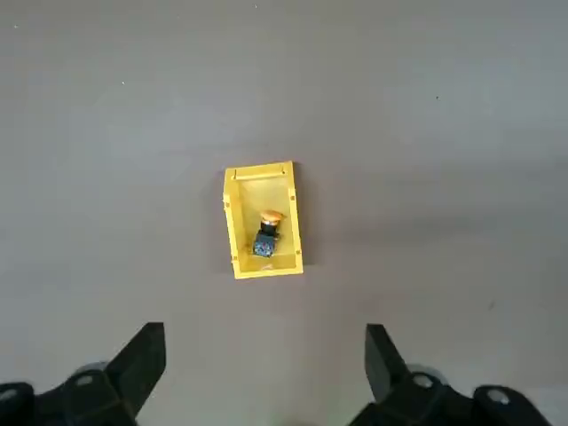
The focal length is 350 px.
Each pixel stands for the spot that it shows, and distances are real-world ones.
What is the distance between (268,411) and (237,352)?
14.5cm

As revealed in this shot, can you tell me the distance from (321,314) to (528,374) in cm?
42.3

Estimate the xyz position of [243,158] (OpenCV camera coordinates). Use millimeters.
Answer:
(-73, -104, 604)

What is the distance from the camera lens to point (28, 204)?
0.631m

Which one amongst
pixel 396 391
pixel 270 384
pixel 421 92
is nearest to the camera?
pixel 396 391

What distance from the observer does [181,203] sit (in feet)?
2.043

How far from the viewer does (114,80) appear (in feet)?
1.921

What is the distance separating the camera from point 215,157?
60.6 cm

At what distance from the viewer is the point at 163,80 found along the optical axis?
583 millimetres

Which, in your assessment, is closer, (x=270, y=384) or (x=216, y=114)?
(x=216, y=114)

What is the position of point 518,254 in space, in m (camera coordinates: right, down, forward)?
(0.425, 0.066, 0.622)

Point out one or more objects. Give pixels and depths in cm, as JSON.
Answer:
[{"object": "orange-capped bottle", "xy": [265, 234], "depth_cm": 59.3}]

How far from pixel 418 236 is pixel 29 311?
29.98 inches

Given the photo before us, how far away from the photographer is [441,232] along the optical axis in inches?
24.37

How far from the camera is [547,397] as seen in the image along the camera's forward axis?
673mm

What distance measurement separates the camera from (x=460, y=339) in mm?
657

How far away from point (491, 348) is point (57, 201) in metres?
0.865

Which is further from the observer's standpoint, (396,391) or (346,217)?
(346,217)
